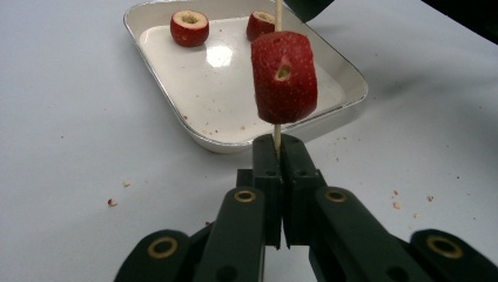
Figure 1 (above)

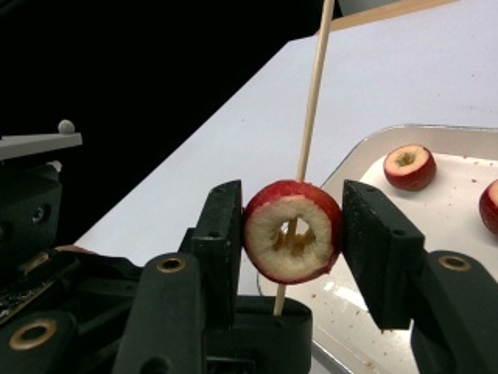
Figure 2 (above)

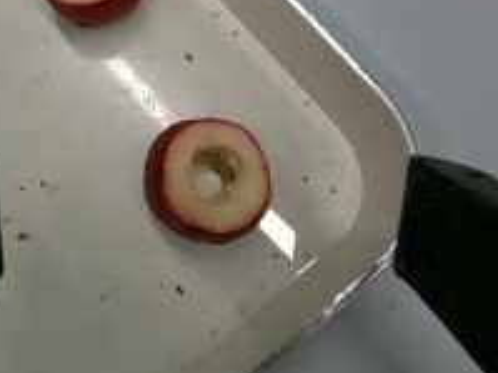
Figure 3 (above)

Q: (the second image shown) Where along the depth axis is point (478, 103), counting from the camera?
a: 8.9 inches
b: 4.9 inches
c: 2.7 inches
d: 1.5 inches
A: a
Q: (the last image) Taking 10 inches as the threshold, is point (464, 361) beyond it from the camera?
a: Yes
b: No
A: b
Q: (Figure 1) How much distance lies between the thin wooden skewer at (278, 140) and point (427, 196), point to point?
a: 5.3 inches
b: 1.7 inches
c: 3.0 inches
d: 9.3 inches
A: a
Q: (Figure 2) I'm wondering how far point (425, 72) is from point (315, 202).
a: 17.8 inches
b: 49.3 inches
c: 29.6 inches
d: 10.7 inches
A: d
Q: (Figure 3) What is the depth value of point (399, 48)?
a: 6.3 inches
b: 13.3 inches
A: a
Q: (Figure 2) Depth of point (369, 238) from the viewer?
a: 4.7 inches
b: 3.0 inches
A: b
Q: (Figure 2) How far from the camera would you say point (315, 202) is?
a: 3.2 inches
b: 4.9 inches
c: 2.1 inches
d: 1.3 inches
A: a
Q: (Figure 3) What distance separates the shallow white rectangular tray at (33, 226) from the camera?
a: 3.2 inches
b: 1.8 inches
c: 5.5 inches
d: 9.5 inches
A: c
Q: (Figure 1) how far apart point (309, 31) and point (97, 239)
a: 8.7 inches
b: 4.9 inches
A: a
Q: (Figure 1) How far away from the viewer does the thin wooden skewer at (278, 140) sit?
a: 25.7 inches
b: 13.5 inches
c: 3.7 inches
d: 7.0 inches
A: c
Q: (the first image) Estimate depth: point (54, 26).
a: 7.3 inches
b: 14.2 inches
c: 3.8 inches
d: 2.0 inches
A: a
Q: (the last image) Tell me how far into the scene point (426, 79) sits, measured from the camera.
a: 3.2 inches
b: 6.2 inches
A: b
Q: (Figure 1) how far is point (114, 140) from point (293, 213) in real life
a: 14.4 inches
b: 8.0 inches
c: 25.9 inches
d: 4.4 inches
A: d
